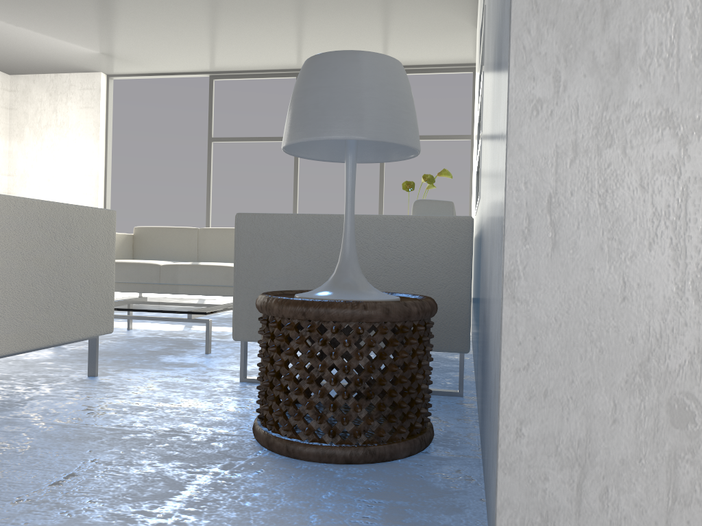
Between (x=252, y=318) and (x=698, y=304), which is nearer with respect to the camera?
(x=698, y=304)

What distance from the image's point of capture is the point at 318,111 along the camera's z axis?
1378 millimetres

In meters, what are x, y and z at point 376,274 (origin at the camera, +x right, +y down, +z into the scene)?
(0.08, 0.04, 1.99)

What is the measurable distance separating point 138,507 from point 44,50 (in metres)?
6.47

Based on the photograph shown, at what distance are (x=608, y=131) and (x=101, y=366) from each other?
2.09 m

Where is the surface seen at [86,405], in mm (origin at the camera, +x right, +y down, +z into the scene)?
(-762, 412, 1753)

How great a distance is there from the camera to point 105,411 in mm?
1699

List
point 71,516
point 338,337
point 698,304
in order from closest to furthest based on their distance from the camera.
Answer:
point 698,304 < point 71,516 < point 338,337

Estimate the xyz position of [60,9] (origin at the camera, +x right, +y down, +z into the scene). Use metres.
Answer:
(-2.48, -2.17, 5.19)

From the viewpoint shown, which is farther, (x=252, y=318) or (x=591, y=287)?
(x=252, y=318)

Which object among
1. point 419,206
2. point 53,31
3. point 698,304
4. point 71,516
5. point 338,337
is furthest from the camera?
point 53,31

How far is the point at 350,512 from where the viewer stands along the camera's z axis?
1.07 m

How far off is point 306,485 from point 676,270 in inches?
30.4

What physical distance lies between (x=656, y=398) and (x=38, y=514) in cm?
99

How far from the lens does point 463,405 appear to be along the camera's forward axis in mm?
1883

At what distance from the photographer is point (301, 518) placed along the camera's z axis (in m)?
1.04

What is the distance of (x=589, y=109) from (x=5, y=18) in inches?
239

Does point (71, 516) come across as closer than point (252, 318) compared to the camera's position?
Yes

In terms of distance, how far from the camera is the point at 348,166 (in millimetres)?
1513

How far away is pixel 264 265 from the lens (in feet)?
6.74

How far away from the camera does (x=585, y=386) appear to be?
821 millimetres

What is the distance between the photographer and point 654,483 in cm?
81

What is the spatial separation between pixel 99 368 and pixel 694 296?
210 cm
